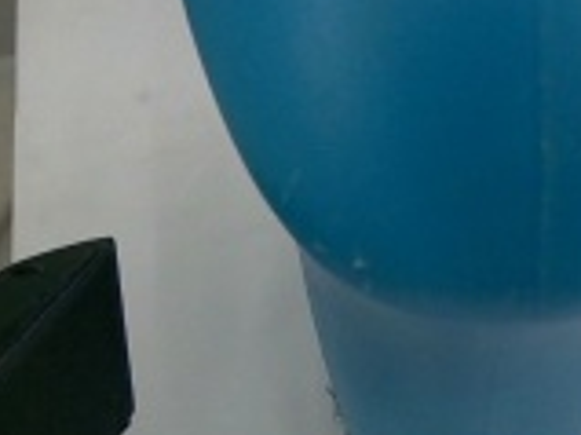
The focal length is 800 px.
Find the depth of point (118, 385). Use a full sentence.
The camera is separated from point (118, 385) by 3.7 in.
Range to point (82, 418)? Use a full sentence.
The range from the camera to point (82, 418) is 3.4 in.
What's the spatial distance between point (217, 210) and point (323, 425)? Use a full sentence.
From point (217, 210) to point (323, 425) it is 2.9 in.
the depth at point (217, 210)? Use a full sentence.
The range from the camera to point (217, 210) is 9.4 in.
